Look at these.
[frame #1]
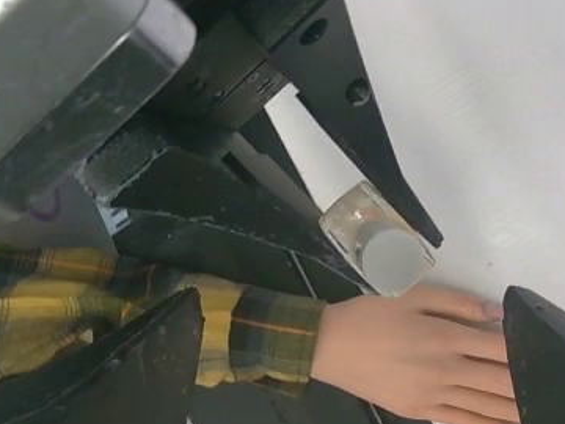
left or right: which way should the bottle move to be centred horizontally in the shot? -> left
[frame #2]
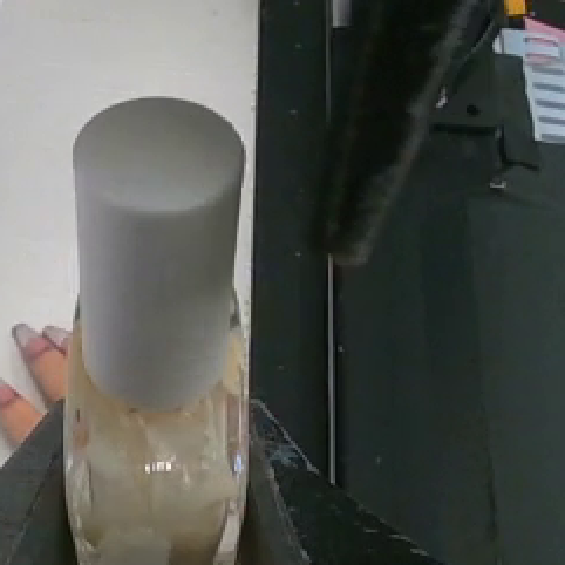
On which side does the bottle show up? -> left
